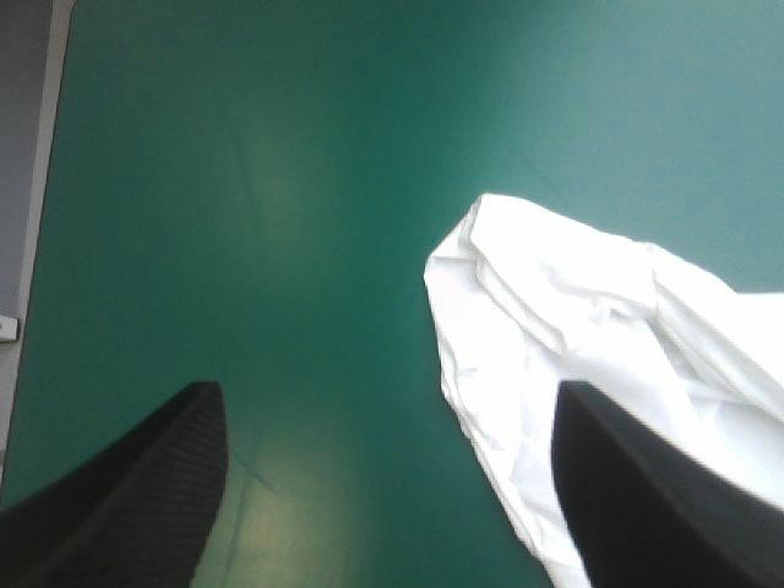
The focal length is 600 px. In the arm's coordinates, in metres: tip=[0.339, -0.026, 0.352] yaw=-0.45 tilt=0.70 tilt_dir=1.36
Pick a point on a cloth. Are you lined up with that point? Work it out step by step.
Cloth: pixel (543, 299)
Where the gripper would land if lowered straight down: (479, 446)
Gap right in the picture ≈ 0.046 m
Gap up in the picture ≈ 0.088 m
Picture right, in the arm's axes = (cos(yaw), sin(yaw)) = (cos(-0.45), sin(-0.45)) = (0.900, -0.435)
Picture up, in the arm's axes = (-sin(yaw), cos(yaw)) = (0.435, 0.900)
Move = gap right × picture right + gap up × picture up = 0.046 × (0.900, -0.435) + 0.088 × (0.435, 0.900) = (0.080, 0.059) m
Goal = tip + move = (0.339, -0.026) + (0.080, 0.059) = (0.419, 0.033) m
Length of the move = √(0.080² + 0.059²) = 0.099 m
Lined up (within 0.02 m)? 0.099 ≥ 0.02, so no
